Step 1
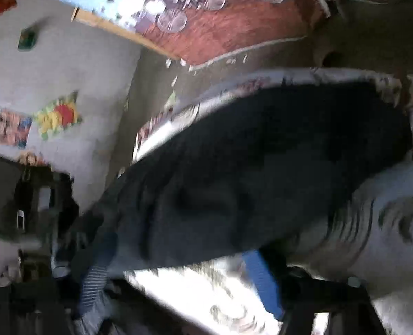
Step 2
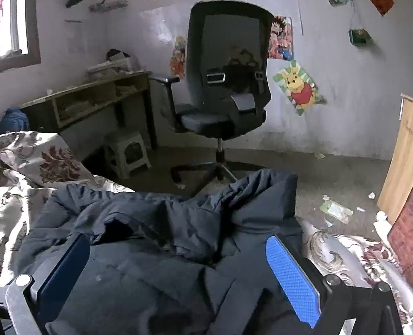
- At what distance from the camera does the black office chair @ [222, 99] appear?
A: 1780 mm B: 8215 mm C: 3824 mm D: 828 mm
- D
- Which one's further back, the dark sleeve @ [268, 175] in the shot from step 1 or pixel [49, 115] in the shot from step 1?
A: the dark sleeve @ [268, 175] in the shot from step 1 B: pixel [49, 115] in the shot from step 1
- B
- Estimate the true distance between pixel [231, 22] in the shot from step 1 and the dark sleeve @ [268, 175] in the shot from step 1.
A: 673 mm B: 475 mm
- A
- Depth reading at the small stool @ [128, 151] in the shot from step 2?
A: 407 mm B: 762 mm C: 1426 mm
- C
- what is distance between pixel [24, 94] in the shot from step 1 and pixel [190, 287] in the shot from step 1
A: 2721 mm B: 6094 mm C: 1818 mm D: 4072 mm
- C
